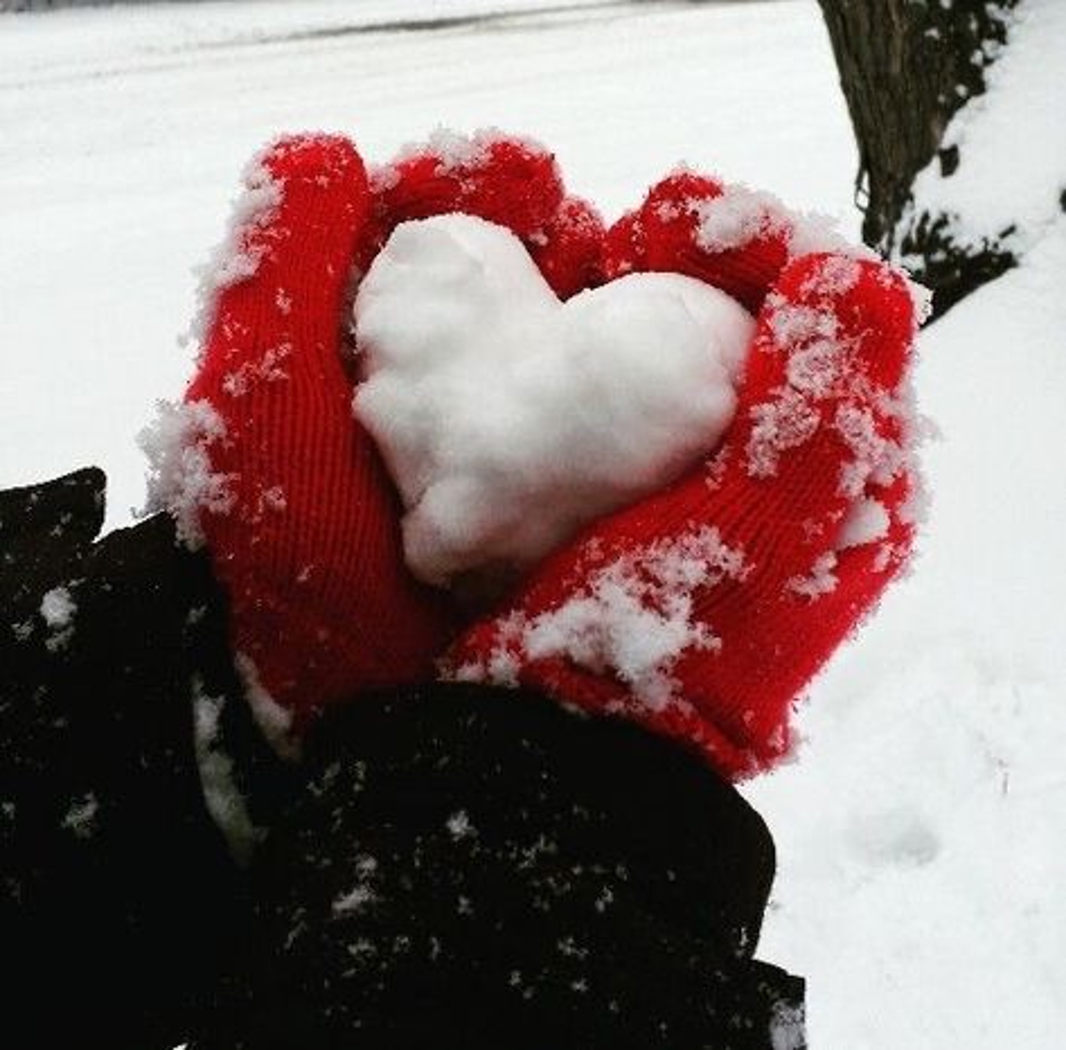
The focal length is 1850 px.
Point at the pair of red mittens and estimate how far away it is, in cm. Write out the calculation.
Location: (623, 582)
Edge pixels: (190, 393), (907, 521)
Size in the image = √((907 − 190)² + (521 − 393)²) = 728 px
Real size ≈ 19.4 cm
Depth = focal length × real size ÷ size in the image = 1850 × 19.4 ÷ 728 = 49.3 cm
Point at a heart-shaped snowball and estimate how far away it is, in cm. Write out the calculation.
Location: (530, 390)
Edge pixels: (354, 404), (738, 377)
Size in the image = √((738 − 354)² + (404 − 377)²) = 385 px
Real size ≈ 10.3 cm
Depth = focal length × real size ÷ size in the image = 1850 × 10.3 ÷ 385 = 49.5 cm
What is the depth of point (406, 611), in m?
0.500
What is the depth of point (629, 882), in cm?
45.0
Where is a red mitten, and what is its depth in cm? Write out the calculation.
Location: (735, 519)
Edge pixels: (645, 722), (834, 257)
Size in the image = √((834 − 645)² + (722 − 257)²) = 502 px
Real size ≈ 13.1 cm
Depth = focal length × real size ÷ size in the image = 1850 × 13.1 ÷ 502 = 48.3 cm
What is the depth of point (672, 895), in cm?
45.7
